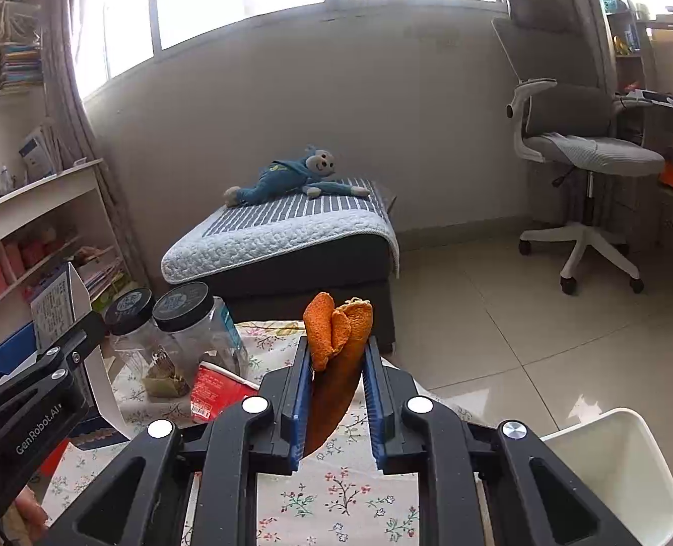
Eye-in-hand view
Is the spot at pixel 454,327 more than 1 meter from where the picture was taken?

No.

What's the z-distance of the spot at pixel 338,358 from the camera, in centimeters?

I'd say 10.6 centimeters.

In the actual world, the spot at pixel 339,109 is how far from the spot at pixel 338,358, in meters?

Somewhere around 1.157 meters.

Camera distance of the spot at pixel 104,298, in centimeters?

Looks like 103.9 centimeters.

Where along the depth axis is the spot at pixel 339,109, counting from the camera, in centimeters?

106.4 centimeters or so.

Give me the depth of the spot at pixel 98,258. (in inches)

Around 41.1 inches.

